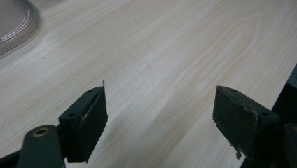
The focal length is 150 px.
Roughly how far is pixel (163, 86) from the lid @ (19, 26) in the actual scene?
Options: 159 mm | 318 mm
159 mm
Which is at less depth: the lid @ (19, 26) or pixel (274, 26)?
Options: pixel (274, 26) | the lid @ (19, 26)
the lid @ (19, 26)
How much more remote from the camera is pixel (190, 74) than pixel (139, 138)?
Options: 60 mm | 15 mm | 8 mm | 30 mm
30 mm
